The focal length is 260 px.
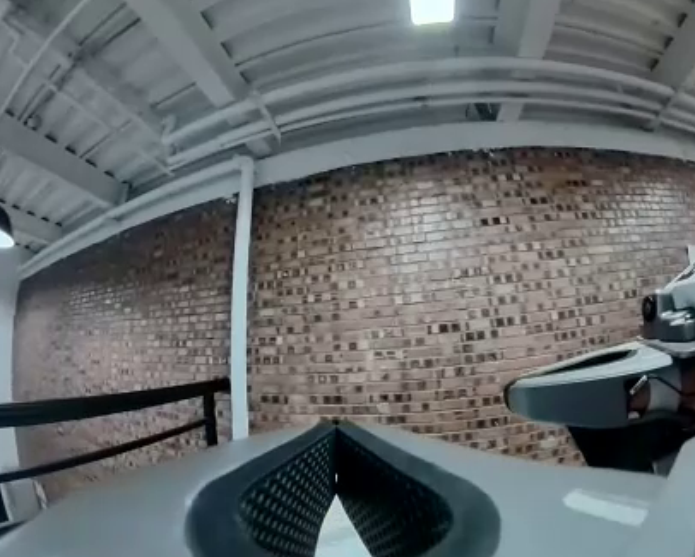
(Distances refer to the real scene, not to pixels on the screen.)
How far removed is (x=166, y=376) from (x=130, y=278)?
40.20 inches

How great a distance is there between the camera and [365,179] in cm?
171.9

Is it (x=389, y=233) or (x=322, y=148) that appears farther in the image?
(x=322, y=148)

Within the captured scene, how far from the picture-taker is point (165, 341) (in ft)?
5.603

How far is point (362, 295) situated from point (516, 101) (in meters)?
1.737

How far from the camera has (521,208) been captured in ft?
4.828

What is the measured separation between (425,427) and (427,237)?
1.101 m

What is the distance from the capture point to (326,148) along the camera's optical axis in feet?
6.071

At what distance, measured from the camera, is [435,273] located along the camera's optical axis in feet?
4.836

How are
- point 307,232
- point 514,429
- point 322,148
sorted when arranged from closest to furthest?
point 514,429 → point 307,232 → point 322,148

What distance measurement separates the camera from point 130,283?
1938 mm

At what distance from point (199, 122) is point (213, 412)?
183.6 cm

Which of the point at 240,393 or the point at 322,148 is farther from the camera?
the point at 322,148

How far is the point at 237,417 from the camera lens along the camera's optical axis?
1.305 metres

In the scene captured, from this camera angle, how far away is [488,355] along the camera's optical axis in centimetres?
130.3

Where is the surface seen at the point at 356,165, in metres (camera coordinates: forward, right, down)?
(1.762, 0.069, -0.798)

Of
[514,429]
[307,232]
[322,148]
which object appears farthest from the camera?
[322,148]

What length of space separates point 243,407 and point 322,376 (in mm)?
497

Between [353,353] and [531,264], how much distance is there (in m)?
1.188

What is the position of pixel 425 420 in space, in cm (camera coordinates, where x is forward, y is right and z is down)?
(127.4, 43.4, 77.5)

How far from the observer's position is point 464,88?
1.355 meters

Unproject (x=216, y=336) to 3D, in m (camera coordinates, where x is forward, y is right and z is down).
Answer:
(1.632, -0.901, 0.393)

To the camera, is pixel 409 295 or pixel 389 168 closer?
pixel 409 295
